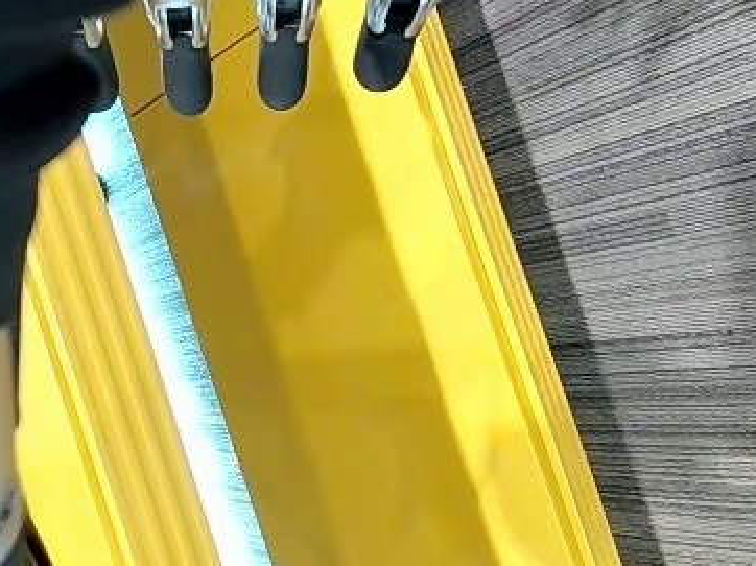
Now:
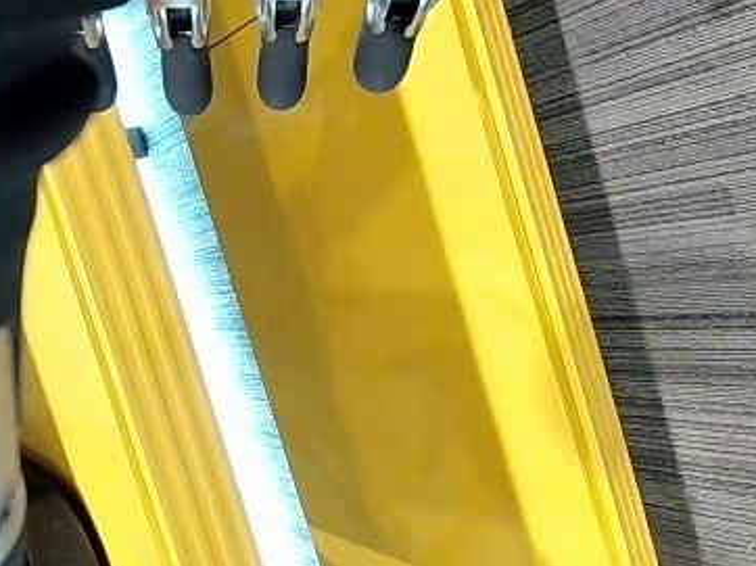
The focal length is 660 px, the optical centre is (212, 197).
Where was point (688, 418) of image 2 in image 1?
[646, 442]
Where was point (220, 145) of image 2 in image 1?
[183, 194]
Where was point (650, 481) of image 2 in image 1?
[616, 510]
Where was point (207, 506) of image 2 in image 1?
[179, 526]
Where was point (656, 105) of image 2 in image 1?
[594, 136]
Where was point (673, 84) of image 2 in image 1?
[607, 116]
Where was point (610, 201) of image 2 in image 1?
[557, 229]
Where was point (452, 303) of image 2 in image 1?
[414, 332]
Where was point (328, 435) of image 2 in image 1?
[297, 480]
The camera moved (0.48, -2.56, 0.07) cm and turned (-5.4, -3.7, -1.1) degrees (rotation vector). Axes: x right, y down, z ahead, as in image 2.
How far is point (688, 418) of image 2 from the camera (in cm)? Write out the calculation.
Match in image 1: (646, 442)
Lens distortion: small
With the camera's turn undone = (646, 442) rotated by (5.4, 3.7, 1.1) degrees = (690, 391)
Disparity in y = 391 - 418 = -27 px
Pixels from centre = 391 - 197 = 194 px
Depth = (focal length × move down - pixels from centre × move ahead) / disparity = (660 × (-2.56) - 194 × 0.07) / (-27) = (-1689.6 - 13.58) / (-27) = -1703.18 / (-27) = 63.1 cm
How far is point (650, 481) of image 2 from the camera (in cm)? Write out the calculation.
Match in image 1: (616, 510)
Lens distortion: small
With the camera's turn undone = (616, 510) rotated by (5.4, 3.7, 1.1) degrees = (653, 456)
Disparity in y = 456 - 481 = -25 px
Pixels from centre = 456 - 197 = 259 px
Depth = (focal length × move down - pixels from centre × move ahead) / disparity = (660 × (-2.56) - 259 × 0.07) / (-25) = (-1689.6 - 18.13) / (-25) = -1707.73 / (-25) = 68.3 cm
